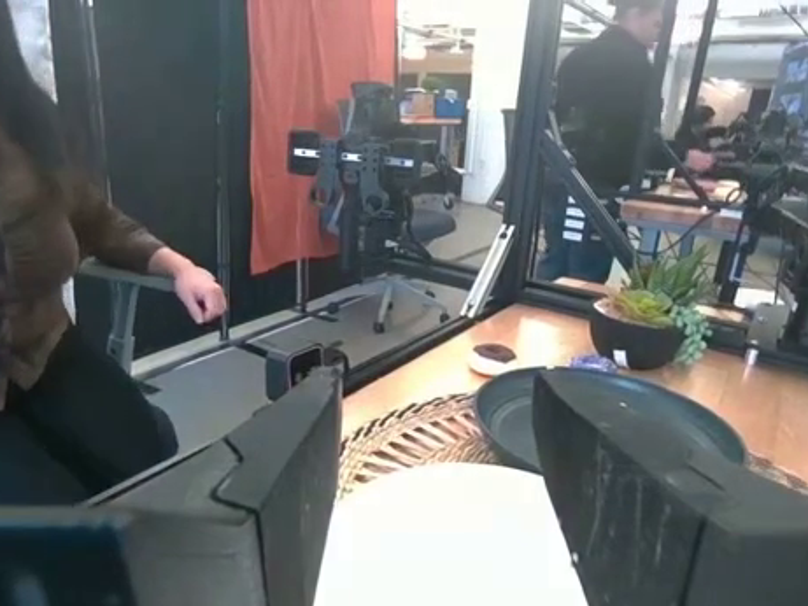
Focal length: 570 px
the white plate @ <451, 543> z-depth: 13.4 in.
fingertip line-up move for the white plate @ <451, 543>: 1.3 in right, then 7.6 in down.
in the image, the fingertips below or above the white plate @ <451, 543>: Above.
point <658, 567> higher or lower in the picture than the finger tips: Lower.
